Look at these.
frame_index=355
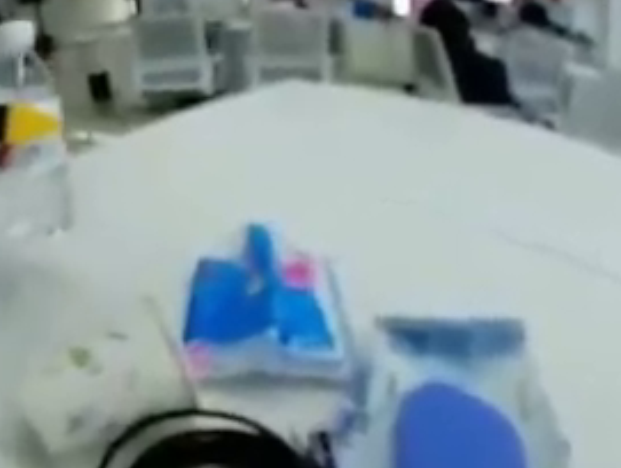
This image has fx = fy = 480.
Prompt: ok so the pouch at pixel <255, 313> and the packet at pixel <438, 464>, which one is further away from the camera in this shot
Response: the pouch

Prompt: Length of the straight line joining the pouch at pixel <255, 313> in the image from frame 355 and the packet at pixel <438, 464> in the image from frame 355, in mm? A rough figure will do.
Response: ~147mm

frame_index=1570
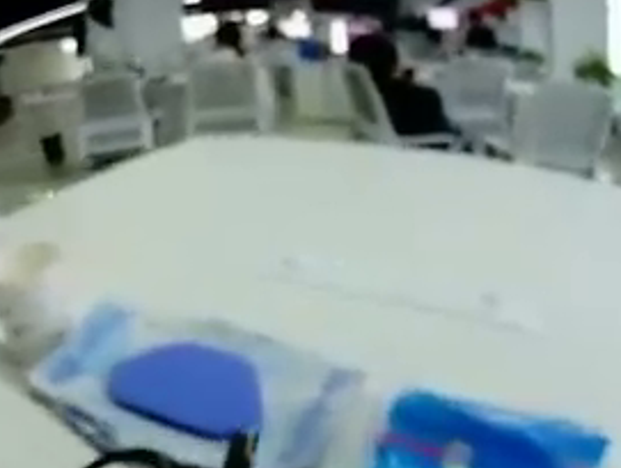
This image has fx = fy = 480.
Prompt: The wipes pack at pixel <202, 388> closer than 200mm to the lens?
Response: nope

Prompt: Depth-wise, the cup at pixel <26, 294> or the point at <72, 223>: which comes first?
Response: the cup at pixel <26, 294>

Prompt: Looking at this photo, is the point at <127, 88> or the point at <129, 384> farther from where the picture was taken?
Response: the point at <127, 88>

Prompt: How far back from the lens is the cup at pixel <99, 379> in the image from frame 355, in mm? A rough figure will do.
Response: ~201mm

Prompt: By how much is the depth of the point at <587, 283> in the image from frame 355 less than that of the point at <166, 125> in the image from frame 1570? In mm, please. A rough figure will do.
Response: 2594mm

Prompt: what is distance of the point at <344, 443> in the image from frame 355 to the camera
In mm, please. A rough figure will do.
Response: ~229mm

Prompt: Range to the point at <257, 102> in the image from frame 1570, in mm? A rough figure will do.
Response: ~2885mm

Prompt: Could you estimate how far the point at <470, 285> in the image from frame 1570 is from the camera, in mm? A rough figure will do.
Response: ~441mm

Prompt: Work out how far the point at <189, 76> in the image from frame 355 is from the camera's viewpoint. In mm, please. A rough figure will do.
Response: ~2877mm

